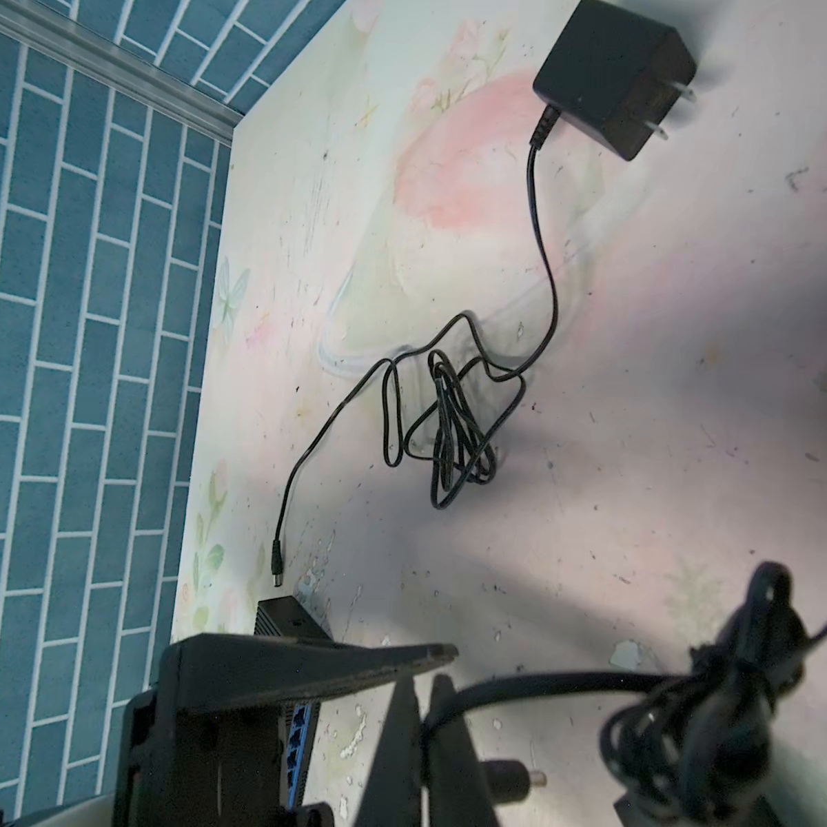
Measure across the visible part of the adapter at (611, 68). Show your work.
Real span ≈ 5.4 cm
Endpoints: (560, 34), (670, 108)
Span in the image = √((670 - 560)² + (108 - 34)²) = 133 px
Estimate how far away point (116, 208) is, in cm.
57.7
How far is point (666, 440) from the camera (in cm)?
17.0
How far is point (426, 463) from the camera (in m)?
0.267
